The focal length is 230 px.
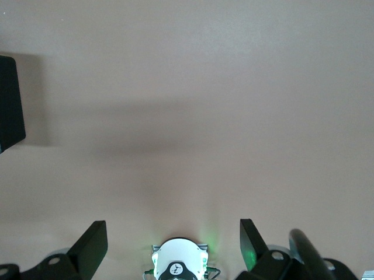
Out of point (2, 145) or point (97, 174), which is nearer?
point (2, 145)

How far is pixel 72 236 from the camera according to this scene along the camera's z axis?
0.746m

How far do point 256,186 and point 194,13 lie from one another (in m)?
0.500

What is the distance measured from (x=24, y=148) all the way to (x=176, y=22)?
554 mm

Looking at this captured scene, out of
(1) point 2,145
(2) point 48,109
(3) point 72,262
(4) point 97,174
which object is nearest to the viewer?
(3) point 72,262

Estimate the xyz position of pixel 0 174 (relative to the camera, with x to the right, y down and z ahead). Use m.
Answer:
(-0.569, 0.102, 0.677)

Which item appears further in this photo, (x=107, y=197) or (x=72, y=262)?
(x=107, y=197)

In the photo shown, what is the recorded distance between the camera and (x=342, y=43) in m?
0.548

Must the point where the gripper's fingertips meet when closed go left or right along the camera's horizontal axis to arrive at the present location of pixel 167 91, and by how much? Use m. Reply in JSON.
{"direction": "left", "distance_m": 0.044}

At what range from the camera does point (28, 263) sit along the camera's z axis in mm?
785

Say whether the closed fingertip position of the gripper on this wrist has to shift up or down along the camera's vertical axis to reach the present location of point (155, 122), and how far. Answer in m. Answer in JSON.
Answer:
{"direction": "up", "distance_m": 0.109}

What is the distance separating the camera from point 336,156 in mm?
642

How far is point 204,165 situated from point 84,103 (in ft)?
1.231

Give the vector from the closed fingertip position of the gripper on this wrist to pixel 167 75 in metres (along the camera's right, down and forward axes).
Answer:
(-0.043, -0.228, 0.416)

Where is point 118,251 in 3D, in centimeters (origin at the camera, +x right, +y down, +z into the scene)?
(-23.6, 37.7, 76.3)

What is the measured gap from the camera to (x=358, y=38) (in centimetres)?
54.4

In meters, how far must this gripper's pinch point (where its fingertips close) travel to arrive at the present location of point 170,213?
0.574

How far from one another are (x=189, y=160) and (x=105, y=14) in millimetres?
429

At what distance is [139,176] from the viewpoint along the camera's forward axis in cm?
67.2

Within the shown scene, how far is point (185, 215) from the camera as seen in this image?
71.3 centimetres

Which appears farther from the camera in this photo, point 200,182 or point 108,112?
point 200,182

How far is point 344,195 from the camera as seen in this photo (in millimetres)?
681

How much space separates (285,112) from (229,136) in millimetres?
161

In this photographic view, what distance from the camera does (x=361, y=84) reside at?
0.578 meters

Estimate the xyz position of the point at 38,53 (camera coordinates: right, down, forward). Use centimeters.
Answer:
(-38.0, -22.1, 56.7)

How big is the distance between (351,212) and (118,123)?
2.482 feet

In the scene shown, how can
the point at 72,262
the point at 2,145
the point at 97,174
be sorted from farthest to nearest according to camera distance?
1. the point at 97,174
2. the point at 2,145
3. the point at 72,262
